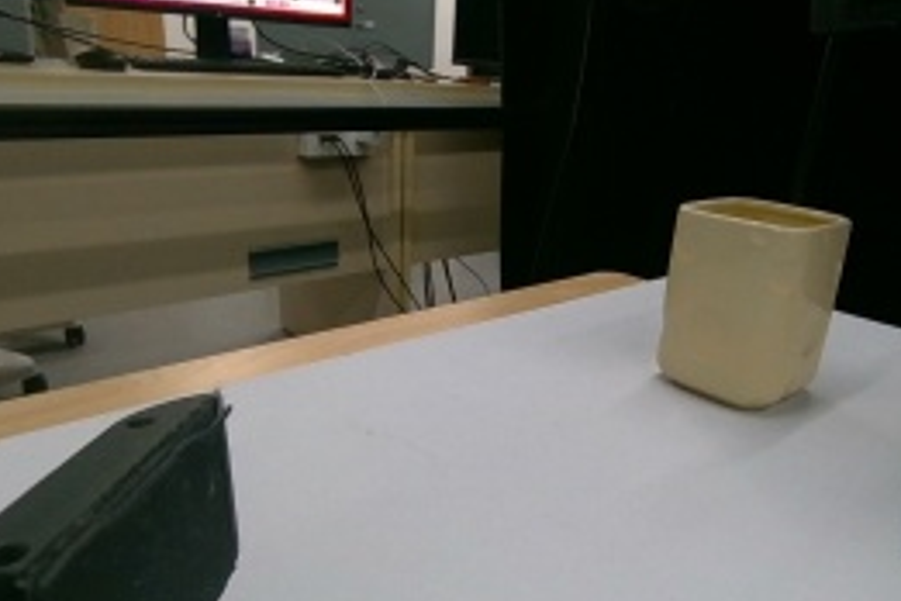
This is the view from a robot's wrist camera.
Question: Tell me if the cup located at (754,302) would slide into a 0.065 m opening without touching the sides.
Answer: no

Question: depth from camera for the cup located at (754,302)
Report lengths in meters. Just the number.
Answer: 0.41

